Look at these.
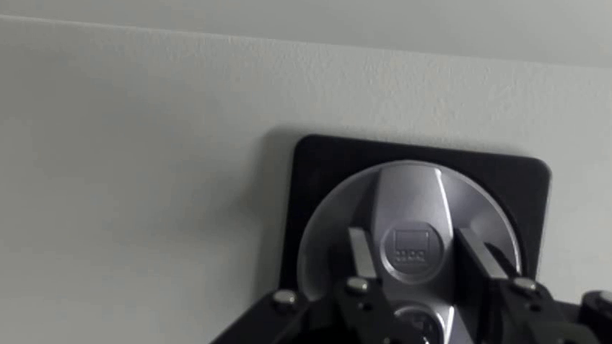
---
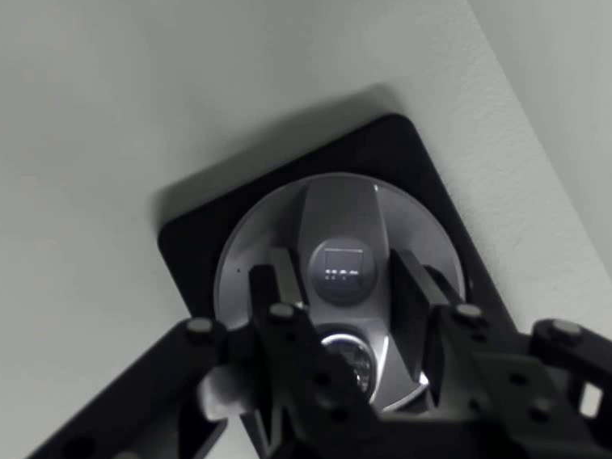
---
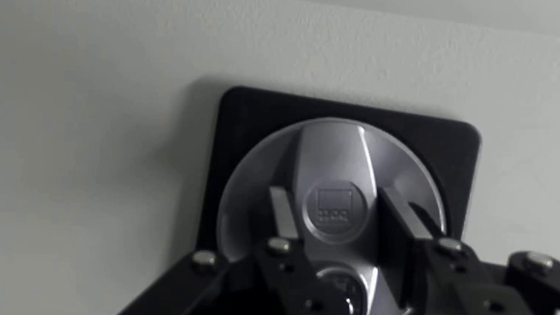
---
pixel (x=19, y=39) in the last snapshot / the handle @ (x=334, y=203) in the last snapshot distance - 0.143 meters
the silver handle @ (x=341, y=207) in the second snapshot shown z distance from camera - 0.174 meters
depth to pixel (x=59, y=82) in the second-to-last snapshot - 0.180 meters
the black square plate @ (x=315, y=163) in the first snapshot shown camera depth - 0.215 meters
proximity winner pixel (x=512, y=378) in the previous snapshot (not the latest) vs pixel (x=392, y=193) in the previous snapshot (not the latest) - pixel (x=512, y=378) in the previous snapshot (not the latest)
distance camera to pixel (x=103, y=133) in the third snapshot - 0.209 meters
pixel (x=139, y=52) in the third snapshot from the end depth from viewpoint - 0.219 meters
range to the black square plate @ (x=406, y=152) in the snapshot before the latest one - 0.184 meters
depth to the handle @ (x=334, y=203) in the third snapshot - 0.179 meters
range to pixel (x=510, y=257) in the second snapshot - 0.201 meters
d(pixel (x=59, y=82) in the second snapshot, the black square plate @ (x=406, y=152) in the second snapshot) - 0.119 meters
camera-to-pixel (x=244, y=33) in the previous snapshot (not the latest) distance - 0.184 meters
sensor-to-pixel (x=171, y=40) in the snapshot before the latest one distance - 0.182 meters
